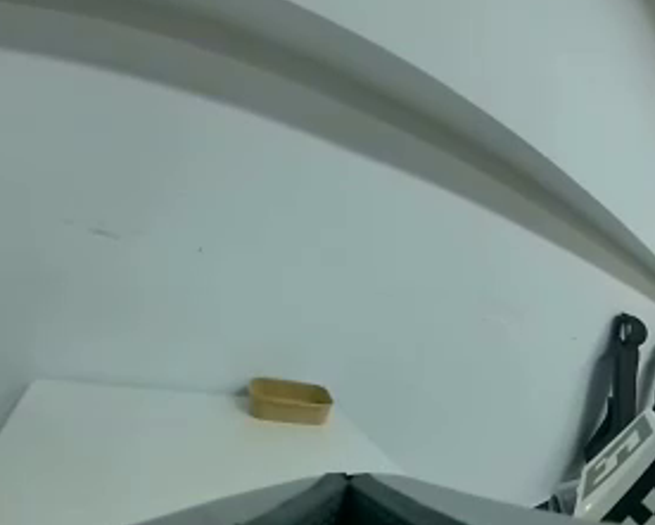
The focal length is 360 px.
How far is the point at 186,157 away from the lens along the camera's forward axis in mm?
664

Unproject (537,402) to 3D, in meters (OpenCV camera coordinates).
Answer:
(0.871, 0.567, 1.274)

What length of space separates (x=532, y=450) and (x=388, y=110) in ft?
4.879

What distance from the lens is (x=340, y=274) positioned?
0.826 m

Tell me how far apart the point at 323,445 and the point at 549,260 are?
1.084 meters

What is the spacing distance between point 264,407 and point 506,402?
977 mm

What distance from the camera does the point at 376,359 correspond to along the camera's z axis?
34.99 inches

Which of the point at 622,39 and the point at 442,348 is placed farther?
the point at 622,39

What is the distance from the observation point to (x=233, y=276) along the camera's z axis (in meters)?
0.720

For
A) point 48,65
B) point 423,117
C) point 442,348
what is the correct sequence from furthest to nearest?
1. point 442,348
2. point 423,117
3. point 48,65

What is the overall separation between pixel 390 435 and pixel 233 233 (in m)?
0.699

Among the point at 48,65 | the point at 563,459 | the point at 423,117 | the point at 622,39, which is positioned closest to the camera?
the point at 48,65

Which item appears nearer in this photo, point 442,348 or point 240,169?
point 240,169

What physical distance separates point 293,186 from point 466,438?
998 millimetres

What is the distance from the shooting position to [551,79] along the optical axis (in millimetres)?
911

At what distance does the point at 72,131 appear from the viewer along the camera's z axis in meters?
0.570

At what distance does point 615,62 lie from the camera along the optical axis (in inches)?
44.51

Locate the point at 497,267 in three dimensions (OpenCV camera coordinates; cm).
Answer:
(53.6, 0.8, 106.8)

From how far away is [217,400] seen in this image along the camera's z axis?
68.7 centimetres

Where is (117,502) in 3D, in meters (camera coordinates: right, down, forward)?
(-0.252, 0.276, 0.334)

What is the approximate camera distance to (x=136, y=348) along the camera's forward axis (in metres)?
0.643

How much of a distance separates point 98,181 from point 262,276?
0.367 m

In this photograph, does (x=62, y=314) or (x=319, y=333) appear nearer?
(x=62, y=314)
